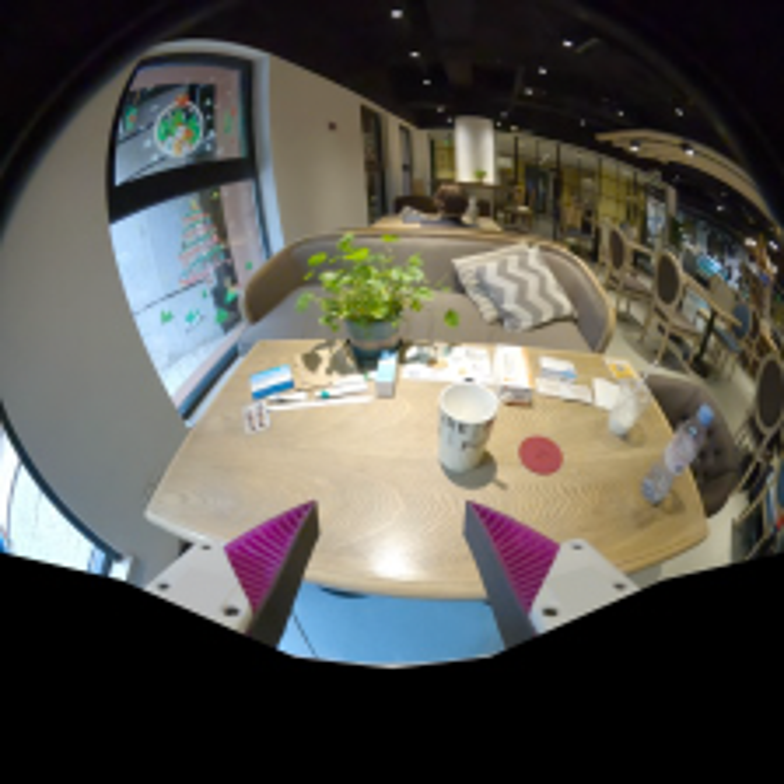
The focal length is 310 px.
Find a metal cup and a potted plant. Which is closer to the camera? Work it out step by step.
Metal cup: at (467, 428), depth ≈ 42.5 cm
Potted plant: at (379, 295), depth ≈ 63.4 cm
Depths: 42.5 < 63.4
Closer: metal cup
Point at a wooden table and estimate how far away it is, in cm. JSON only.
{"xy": [351, 519], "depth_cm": 44.3}
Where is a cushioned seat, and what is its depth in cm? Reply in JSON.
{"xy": [474, 330], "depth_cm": 129.8}
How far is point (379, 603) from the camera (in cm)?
87.9
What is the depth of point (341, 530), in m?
0.43
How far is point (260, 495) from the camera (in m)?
0.47
